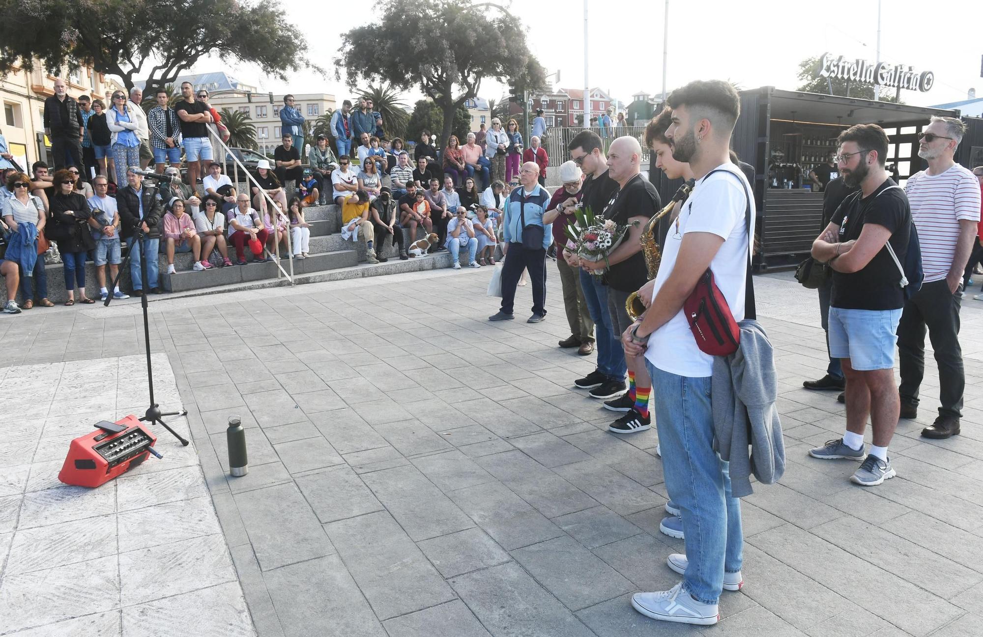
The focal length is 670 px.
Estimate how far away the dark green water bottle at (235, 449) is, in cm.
402.7
